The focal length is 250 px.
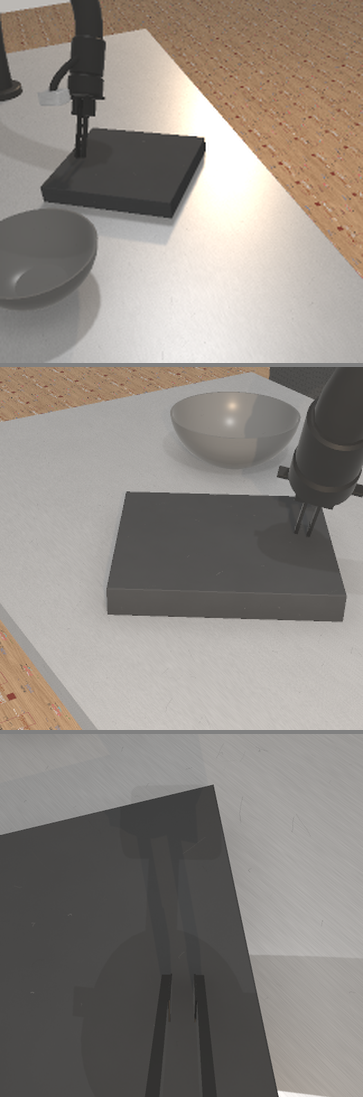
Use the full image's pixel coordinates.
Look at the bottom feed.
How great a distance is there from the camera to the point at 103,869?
0.128m

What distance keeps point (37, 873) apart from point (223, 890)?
98 mm

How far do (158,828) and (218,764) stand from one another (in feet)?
0.248

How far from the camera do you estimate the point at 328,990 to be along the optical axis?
0.134 m

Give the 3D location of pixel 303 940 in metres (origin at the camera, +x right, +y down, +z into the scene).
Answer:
(0.069, 0.014, 0.140)

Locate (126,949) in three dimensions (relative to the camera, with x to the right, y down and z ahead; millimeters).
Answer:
(-26, 16, 120)

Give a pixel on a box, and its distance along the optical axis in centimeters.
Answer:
(95, 959), 12.2 centimeters

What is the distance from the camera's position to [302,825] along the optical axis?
0.491 feet

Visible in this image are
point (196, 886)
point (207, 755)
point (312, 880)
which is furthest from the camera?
point (207, 755)

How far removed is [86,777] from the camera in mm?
178

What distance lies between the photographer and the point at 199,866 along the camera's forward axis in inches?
4.77

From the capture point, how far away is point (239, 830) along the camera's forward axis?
6.11 inches

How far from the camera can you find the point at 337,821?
147 millimetres

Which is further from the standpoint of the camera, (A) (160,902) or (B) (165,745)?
(B) (165,745)

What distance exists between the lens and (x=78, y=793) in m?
0.176

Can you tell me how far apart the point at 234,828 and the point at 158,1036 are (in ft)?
0.416

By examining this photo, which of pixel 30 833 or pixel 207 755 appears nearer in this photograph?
pixel 30 833

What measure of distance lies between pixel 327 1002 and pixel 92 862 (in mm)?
145
